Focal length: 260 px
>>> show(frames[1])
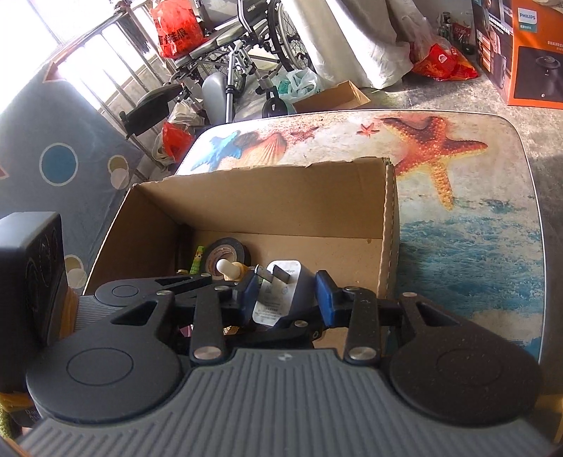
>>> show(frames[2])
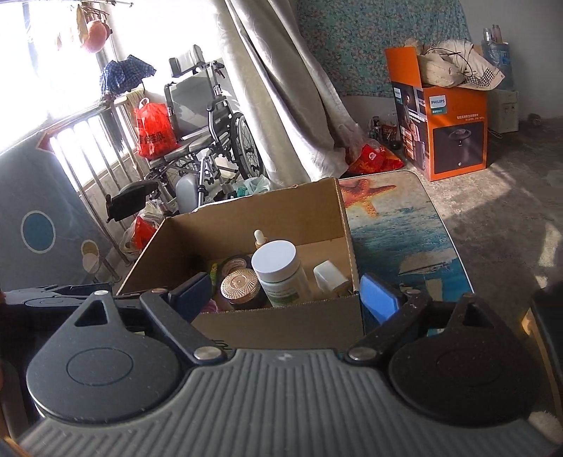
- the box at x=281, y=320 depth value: 234 mm
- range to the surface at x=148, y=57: 1646 mm
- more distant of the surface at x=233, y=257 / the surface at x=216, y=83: the surface at x=216, y=83
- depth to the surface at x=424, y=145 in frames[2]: 1256 mm
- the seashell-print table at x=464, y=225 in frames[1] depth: 227 mm
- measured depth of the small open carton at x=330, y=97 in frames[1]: 1121 mm
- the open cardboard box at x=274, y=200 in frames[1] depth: 246 mm
